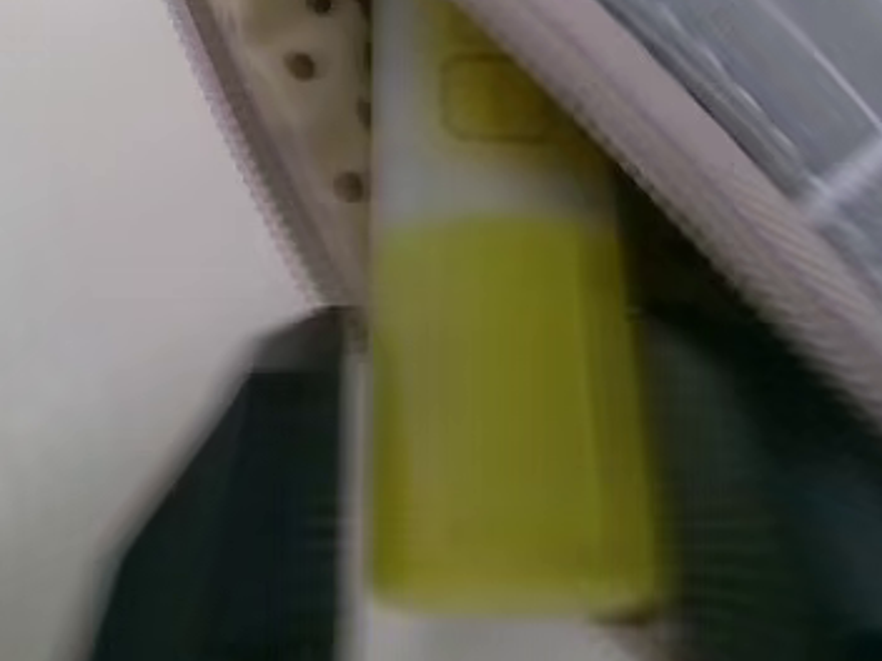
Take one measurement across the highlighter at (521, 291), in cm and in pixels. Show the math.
Physical size ≈ 2.4 cm
Edge pixels: (372, 291), (627, 291)
Apparent size = 627 - 372 = 255 px
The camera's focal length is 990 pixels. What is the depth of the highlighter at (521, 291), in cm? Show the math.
Depth = focal length · physical size / apparent size = 990 · 2.4 / 255 = 9.3 cm
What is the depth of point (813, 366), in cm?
7.5
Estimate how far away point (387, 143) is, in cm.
9.9
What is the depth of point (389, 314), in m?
0.094
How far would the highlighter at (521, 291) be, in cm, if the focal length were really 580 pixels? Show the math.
Depth = focal length · physical size / apparent size = 580 · 2.4 / 255 = 5.5 cm
